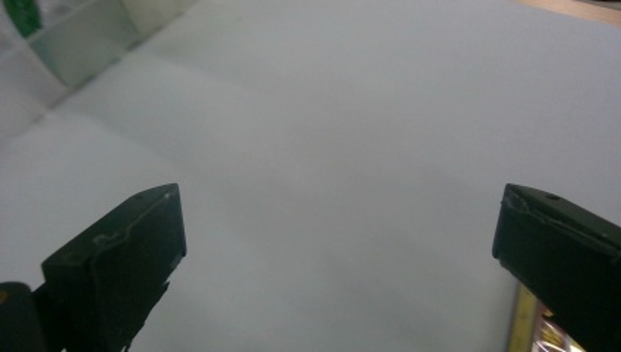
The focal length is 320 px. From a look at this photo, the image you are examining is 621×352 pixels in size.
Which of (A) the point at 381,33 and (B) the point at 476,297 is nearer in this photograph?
(B) the point at 476,297

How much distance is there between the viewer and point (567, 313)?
68 millimetres

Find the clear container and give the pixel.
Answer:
[79, 44]

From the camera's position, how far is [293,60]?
25.0cm

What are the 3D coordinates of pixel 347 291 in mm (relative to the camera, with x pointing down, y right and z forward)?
(58, 20, 162)

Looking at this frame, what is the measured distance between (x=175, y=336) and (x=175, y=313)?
0.011 meters

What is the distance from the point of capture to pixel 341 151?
0.204m

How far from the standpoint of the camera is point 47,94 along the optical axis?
237 mm

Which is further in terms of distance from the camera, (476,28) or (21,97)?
(476,28)

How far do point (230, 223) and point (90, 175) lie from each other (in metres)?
0.108

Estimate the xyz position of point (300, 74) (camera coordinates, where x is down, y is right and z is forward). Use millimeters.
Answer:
(-78, -6, 242)

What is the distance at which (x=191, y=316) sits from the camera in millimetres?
161

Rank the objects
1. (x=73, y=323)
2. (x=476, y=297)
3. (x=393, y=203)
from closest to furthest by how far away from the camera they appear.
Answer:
(x=73, y=323)
(x=476, y=297)
(x=393, y=203)

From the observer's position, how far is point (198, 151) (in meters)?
0.213

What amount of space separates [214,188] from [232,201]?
0.016 m

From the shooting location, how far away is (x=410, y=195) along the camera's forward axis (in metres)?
0.185

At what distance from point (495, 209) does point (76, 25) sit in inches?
11.98

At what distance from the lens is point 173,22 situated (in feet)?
0.952
